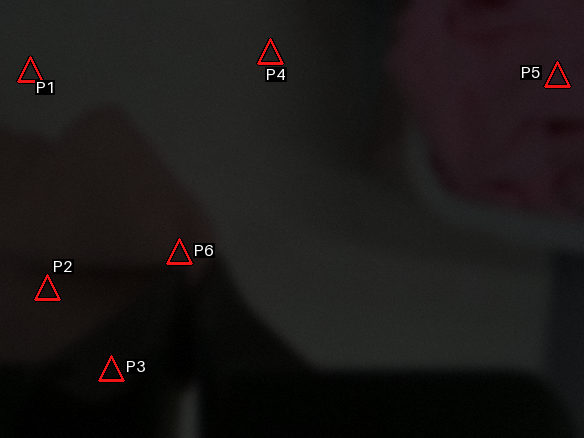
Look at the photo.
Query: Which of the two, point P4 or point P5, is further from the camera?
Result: point P4
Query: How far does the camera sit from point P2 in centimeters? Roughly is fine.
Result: 21
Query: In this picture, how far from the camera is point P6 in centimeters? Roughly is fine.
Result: 14
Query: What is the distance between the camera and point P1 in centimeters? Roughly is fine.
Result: 32
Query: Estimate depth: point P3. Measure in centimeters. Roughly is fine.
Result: 8
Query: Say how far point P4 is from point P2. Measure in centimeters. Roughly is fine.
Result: 23
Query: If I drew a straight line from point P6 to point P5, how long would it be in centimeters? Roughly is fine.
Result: 25
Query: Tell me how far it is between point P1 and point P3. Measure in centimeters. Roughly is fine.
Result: 29
